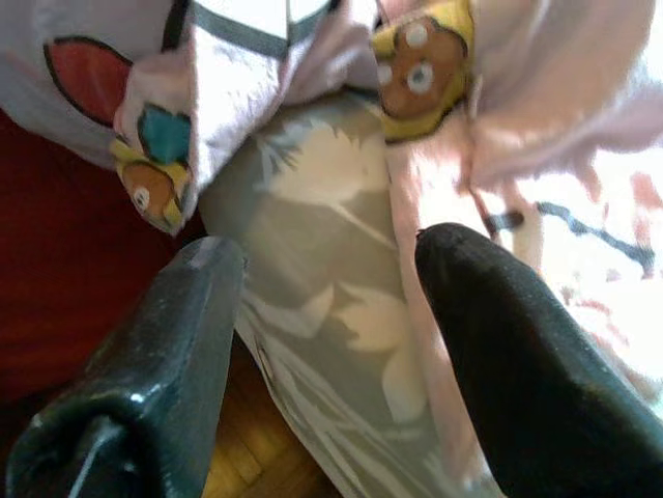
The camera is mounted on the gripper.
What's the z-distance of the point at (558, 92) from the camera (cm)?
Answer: About 18.2 cm.
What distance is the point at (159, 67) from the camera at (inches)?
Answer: It's roughly 8.8 in from the lens.
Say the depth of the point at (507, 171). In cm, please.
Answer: 19.3 cm from the camera.
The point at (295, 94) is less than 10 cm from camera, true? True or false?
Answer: false
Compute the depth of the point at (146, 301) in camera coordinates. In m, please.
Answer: It's 0.065 m away.
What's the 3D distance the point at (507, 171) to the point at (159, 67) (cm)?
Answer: I get 19.0 cm.
